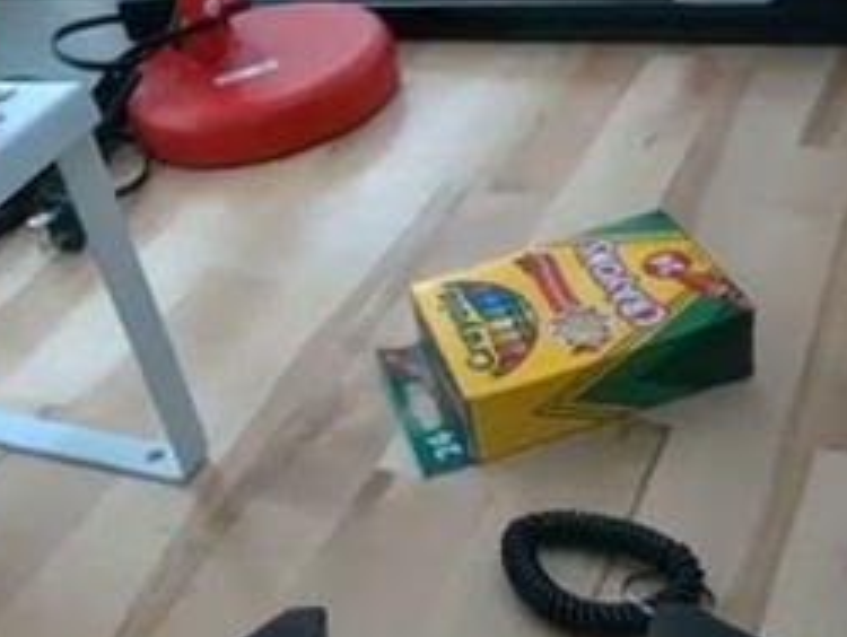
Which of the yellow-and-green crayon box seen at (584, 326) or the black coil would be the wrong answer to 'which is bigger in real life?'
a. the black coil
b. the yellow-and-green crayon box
a. the black coil

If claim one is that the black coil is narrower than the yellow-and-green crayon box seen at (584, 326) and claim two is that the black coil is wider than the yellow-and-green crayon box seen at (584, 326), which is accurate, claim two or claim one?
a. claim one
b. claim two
a. claim one

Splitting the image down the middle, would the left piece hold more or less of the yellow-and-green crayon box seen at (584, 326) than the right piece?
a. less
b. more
a. less

